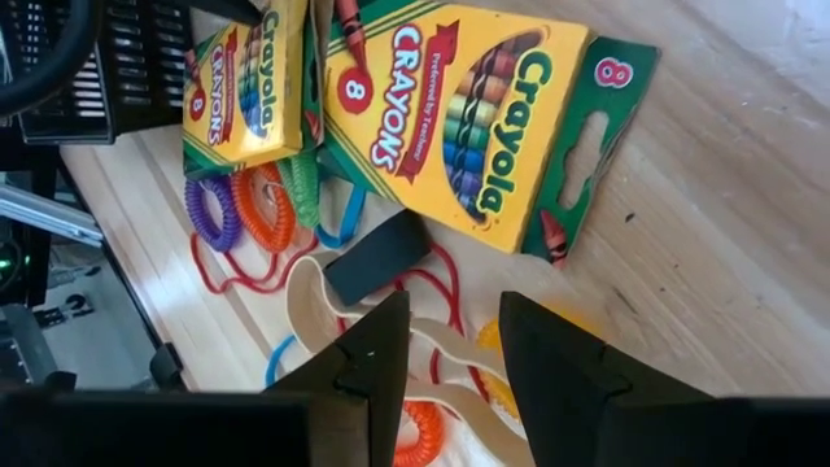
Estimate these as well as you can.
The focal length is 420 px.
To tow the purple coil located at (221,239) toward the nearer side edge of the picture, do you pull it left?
Yes
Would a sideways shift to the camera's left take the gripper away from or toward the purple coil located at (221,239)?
Toward
